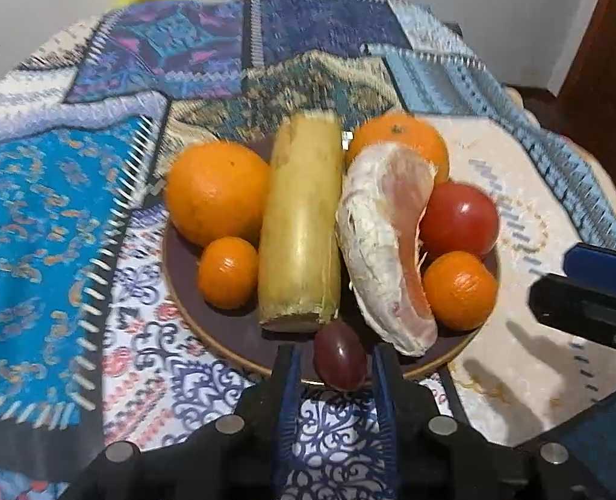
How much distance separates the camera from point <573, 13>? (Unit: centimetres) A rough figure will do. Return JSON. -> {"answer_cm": 130}
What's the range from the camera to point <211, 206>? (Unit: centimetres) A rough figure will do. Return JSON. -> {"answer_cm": 17}
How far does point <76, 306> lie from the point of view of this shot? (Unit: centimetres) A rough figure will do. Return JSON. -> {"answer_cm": 18}
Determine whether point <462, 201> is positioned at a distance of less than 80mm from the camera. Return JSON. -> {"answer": false}
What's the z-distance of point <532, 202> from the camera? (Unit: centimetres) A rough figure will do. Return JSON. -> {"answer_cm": 26}
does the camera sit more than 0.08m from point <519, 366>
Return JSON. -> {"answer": true}
